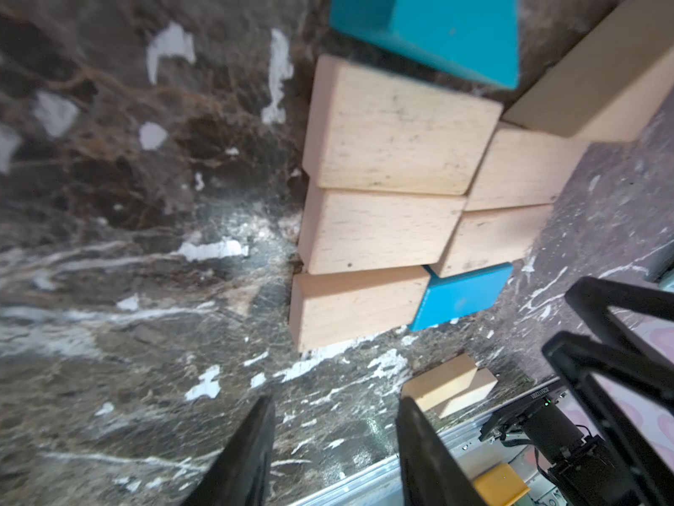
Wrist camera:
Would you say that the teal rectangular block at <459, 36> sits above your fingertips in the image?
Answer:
Yes.
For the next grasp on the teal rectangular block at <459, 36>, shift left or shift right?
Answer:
Looks like right.
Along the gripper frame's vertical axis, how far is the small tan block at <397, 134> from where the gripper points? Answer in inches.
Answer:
You'd move 3.1 in up.
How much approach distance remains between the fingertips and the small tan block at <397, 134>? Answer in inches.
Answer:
Estimated 0.9 in.
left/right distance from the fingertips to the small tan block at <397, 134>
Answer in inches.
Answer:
Looks like 0.7 in right.
